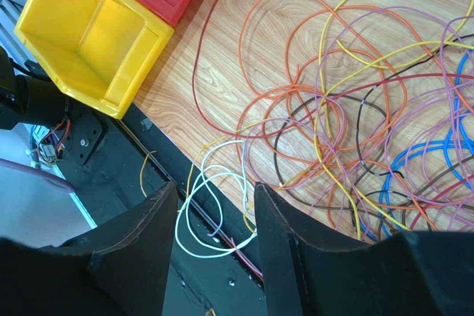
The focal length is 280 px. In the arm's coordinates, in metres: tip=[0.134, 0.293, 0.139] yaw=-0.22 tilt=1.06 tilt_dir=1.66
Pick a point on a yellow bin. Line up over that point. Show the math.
Yellow bin: pixel (95, 41)
Going straight down, the gripper lands at: (281, 187)
Offset right in the image ≈ -0.257 m
Offset up in the image ≈ 0.205 m
Image right, in the arm's axes = (cos(yaw), sin(yaw)) = (cos(-0.22), sin(-0.22)) = (0.976, -0.218)
Image up, in the arm's axes = (-sin(yaw), cos(yaw)) = (0.218, 0.976)
Move = offset right × image right + offset up × image up = -0.257 × (0.976, -0.218) + 0.205 × (0.218, 0.976) = (-0.206, 0.256) m
Goal = tip + move = (0.134, 0.293) + (-0.206, 0.256) = (-0.072, 0.549) m
Distance to move = √((-0.206)² + 0.256²) = 0.329 m
Lined up to begin with (within 0.02 m)? 0.329 ≥ 0.02, so no
